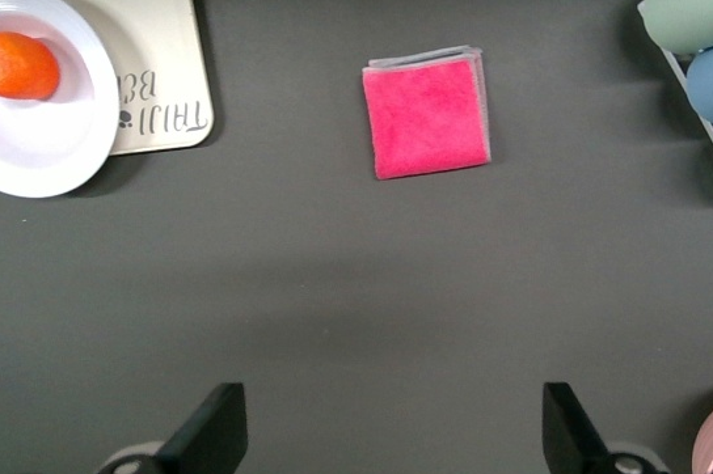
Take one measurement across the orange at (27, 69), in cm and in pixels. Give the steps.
True size ≈ 6.4 cm
Edges: (27, 36), (27, 98)
Size in the image = 98 - 36 = 62 px
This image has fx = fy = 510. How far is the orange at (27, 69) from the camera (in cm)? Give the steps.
Distance from the camera = focal length · true size / size in the image = 510 · 6.4 / 62 = 52.6 cm
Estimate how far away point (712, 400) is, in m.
0.580
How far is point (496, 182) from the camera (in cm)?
55.0
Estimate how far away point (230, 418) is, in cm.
14.2
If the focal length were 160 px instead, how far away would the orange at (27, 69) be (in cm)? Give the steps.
Distance from the camera = focal length · true size / size in the image = 160 · 6.4 / 62 = 16.5 cm
